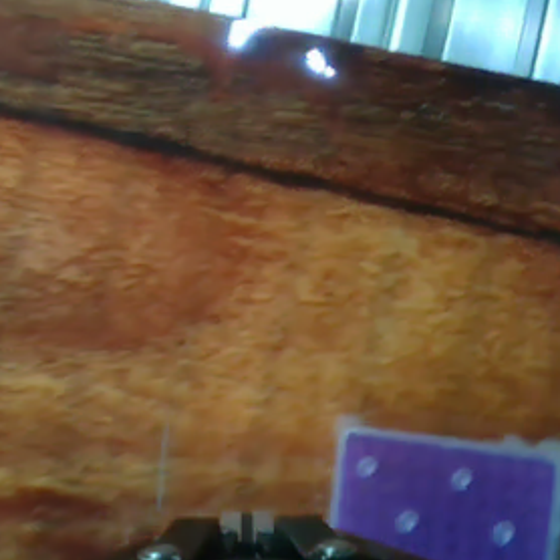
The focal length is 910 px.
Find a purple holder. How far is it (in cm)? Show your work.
Location: (444, 498)
Endpoints: (336, 490), (551, 518)
Size in the image = √((551 − 336)² + (518 − 490)²) = 217 px
Real size ≈ 8.1 cm
Distance from the camera = focal length × real size / size in the image = 910 × 8.1 / 217 = 34.0 cm
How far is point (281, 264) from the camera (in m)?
0.389
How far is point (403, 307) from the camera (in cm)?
38.9
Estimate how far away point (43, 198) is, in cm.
39.0
